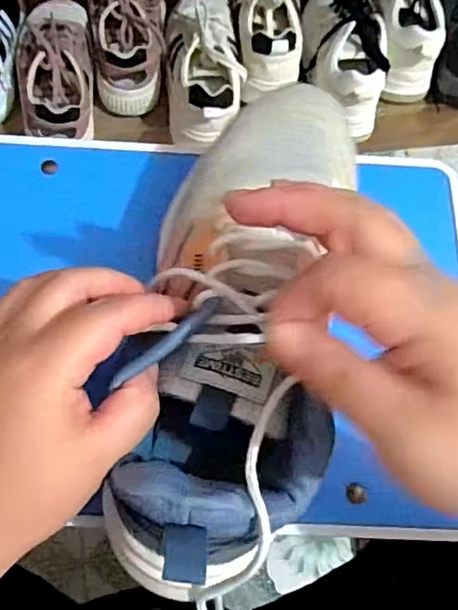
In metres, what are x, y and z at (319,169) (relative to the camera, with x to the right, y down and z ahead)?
(0.046, -0.071, 0.309)

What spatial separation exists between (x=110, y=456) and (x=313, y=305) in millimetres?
97

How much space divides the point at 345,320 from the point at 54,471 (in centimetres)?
11.7

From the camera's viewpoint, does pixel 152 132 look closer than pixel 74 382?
No

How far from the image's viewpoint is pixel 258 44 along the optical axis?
736mm

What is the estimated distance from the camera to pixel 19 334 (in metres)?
0.215

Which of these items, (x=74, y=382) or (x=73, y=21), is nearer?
(x=74, y=382)

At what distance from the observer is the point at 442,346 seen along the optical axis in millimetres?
176

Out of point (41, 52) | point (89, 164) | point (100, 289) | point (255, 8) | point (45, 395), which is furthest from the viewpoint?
point (255, 8)

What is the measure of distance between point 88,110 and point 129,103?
5.9 cm

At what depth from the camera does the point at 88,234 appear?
359mm

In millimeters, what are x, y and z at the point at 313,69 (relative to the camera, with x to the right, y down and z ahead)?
(110, -315, 798)

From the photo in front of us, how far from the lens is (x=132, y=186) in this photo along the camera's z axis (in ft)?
1.190

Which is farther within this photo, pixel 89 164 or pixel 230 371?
pixel 89 164

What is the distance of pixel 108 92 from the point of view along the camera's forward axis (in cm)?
74.2

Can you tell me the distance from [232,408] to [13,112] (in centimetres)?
66.0

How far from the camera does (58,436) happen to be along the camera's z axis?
0.200 metres

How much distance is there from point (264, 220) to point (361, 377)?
0.069m

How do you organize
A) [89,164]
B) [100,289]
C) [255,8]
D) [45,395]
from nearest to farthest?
[45,395] → [100,289] → [89,164] → [255,8]

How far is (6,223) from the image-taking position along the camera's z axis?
35.0 cm

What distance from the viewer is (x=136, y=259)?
0.356 meters

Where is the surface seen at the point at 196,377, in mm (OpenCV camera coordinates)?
(-15, 32, 248)

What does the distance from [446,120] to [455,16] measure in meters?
0.133
